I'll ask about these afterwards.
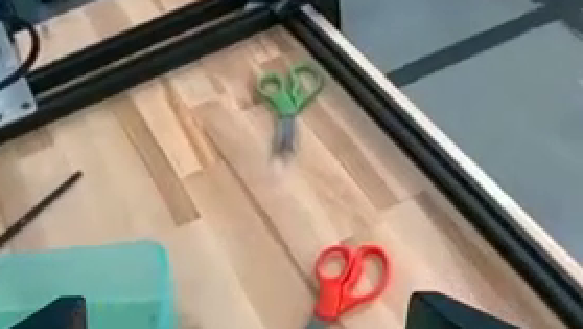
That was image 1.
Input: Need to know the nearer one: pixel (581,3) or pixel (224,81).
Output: Pixel (224,81).
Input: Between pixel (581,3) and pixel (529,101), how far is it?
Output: About 0.458 m.
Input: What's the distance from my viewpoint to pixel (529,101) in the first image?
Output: About 1.888 m.
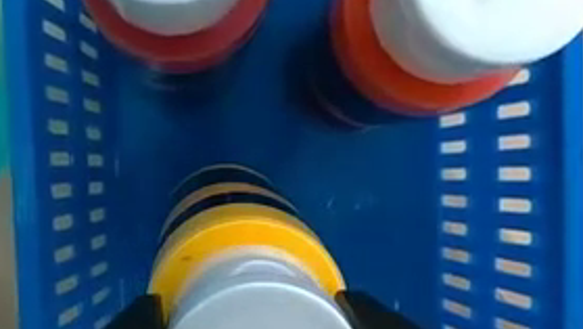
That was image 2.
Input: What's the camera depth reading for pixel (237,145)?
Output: About 0.190 m.
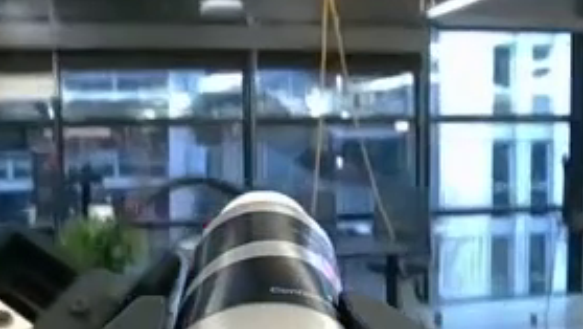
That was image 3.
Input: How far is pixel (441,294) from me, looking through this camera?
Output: About 4.994 m.
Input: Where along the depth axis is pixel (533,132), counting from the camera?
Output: About 5.177 m.
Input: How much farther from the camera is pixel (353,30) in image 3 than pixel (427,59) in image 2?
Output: 4.825 m.
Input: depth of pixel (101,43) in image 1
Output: About 0.751 m.
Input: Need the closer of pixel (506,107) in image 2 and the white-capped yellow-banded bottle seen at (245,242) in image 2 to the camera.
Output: The white-capped yellow-banded bottle seen at (245,242) in image 2.
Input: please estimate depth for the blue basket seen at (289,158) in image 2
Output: About 0.192 m.
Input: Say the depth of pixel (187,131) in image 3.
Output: About 4.655 m.
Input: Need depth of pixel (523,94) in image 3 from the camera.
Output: About 5.169 m.
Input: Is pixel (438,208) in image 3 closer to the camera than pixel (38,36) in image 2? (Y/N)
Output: N.
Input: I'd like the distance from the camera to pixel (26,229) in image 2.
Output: About 0.125 m.
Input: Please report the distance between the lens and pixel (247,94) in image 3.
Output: About 4.764 m.
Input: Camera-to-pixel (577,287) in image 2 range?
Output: About 0.148 m.
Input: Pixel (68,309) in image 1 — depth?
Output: About 0.095 m.
